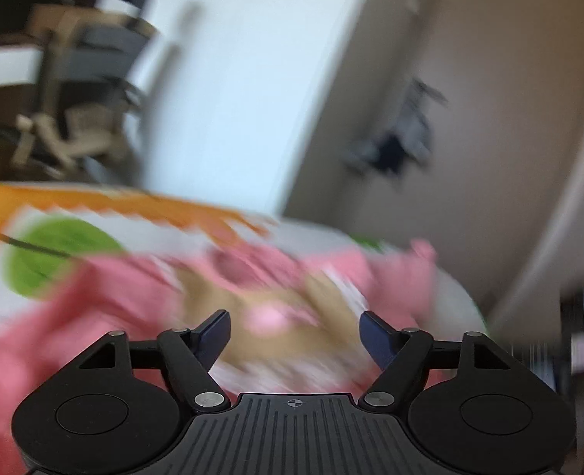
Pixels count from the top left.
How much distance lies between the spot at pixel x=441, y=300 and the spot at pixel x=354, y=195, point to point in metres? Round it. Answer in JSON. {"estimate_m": 0.82}
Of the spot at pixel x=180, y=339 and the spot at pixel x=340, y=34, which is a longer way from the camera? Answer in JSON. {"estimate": "spot at pixel x=340, y=34"}
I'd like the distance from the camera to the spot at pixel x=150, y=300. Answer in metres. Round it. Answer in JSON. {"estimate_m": 0.22}
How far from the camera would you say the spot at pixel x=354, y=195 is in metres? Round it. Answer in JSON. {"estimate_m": 1.23}
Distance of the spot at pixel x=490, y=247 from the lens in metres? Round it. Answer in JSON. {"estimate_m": 0.99}
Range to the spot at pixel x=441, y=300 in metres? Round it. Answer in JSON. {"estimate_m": 0.46}
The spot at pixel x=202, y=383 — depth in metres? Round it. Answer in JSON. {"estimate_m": 0.07}
